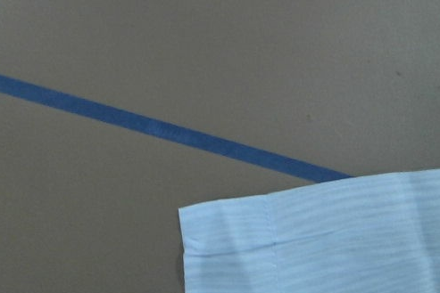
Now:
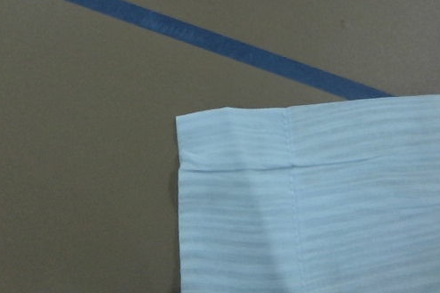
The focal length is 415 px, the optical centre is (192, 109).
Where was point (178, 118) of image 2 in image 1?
[180, 210]
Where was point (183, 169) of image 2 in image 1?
[187, 254]
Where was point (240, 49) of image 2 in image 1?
[227, 146]
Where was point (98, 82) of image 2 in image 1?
[114, 185]
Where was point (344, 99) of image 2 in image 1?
[312, 182]
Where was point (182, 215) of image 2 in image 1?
[188, 291]
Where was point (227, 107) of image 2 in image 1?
[219, 199]
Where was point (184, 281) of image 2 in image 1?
out of view
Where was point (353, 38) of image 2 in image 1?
[317, 129]
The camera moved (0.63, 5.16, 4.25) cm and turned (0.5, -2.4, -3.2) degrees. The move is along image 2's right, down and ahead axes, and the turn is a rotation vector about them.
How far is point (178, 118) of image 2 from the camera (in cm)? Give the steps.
Match in image 1: (180, 210)
Lens distortion: small
With the camera's turn undone = (180, 210) rotated by (-0.5, 2.4, 3.2) degrees = (192, 213)
Disparity in y = 213 - 118 = 95 px
Pixels from centre = 213 - 109 = 104 px
Depth = (focal length * move down - pixels from centre * move ahead) / disparity = (415 * 5.16 - 104 * 4.25) / 95 = (2141.4 - 442) / 95 = 1699.4 / 95 = 17.9 cm
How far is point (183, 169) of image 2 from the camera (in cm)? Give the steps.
Match in image 1: (187, 254)
Lens distortion: small
With the camera's turn undone = (187, 254) rotated by (-0.5, 2.4, 3.2) degrees = (196, 258)
Disparity in y = 258 - 169 = 89 px
Pixels from centre = 258 - 109 = 149 px
Depth = (focal length * move down - pixels from centre * move ahead) / disparity = (415 * 5.16 - 149 * 4.25) / 89 = (2141.4 - 633.25) / 89 = 1508.15 / 89 = 16.9 cm
